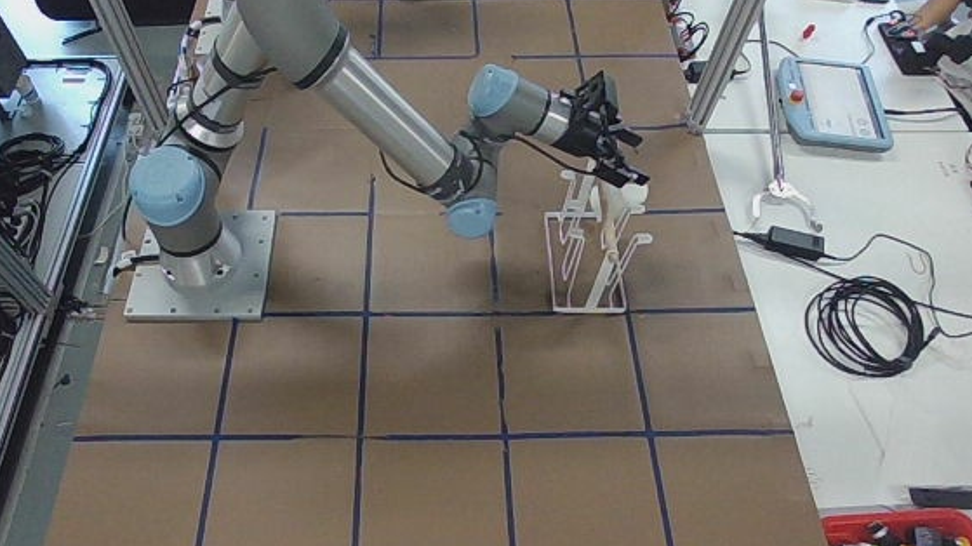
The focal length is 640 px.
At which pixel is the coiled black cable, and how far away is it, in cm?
(832, 326), 124.0 cm
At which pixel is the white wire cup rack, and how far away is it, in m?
(585, 275), 1.212 m
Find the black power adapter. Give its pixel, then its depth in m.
(793, 240), 1.331 m
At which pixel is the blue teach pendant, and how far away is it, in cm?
(818, 101), 151.9 cm
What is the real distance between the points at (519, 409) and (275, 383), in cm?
42.2
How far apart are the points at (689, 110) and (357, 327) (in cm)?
86.4
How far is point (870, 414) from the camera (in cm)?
114.8
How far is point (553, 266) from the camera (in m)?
1.223
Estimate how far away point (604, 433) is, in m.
1.061
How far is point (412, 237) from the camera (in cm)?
126.6
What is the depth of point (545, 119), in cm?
98.6
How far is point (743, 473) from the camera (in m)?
1.025
